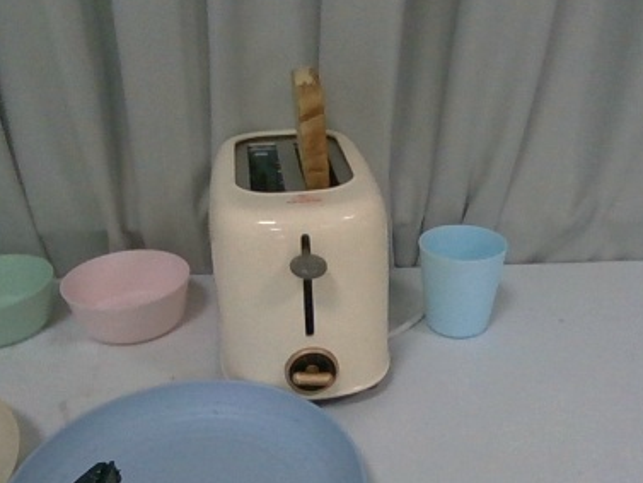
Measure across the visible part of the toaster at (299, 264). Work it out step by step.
True size ~ 12.7 cm
Opposite edges: (214, 264), (388, 264)
Size in pixels = 388 - 214 = 174 px
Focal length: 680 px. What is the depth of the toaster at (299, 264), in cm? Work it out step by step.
Depth = focal length * true size / size in pixels = 680 * 12.7 / 174 = 49.6 cm
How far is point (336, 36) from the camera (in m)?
0.58
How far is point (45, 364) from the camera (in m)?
0.60
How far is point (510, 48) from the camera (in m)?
0.59
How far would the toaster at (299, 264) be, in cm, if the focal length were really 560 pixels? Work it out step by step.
Depth = focal length * true size / size in pixels = 560 * 12.7 / 174 = 40.9 cm
